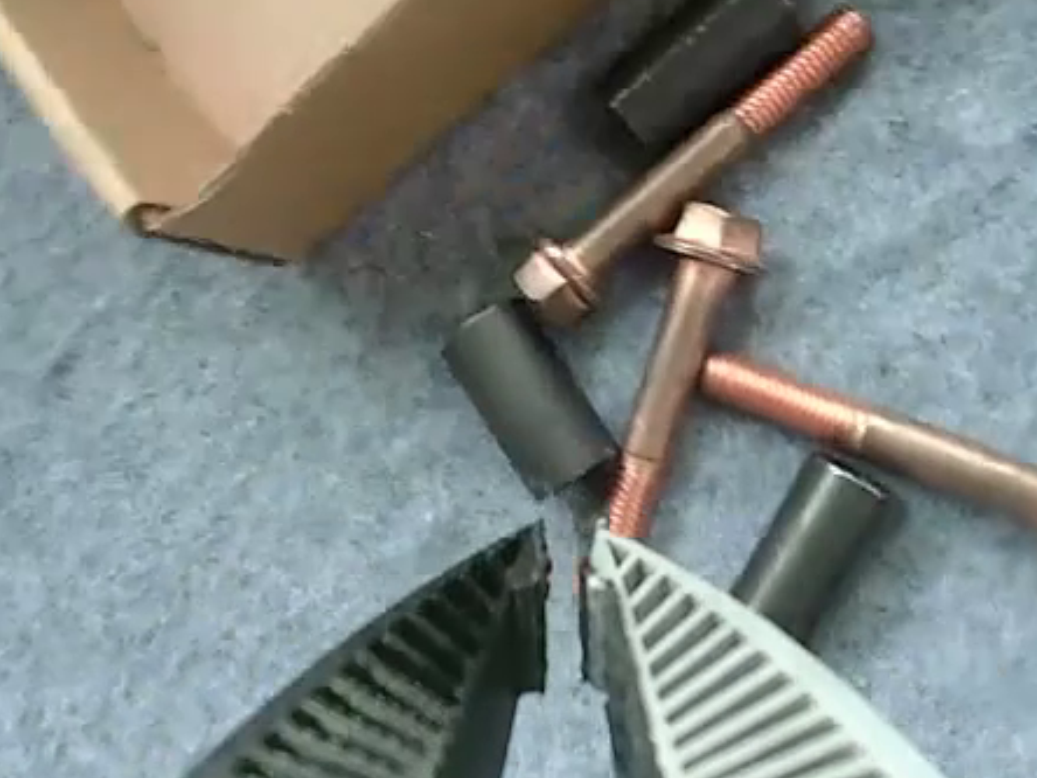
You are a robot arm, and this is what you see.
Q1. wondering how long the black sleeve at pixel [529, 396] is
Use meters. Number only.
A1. 0.035

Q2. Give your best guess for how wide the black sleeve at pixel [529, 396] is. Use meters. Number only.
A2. 0.018

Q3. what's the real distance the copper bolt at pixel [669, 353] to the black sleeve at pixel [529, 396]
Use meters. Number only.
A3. 0.026

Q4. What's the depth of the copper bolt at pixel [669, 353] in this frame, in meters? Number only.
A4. 0.185

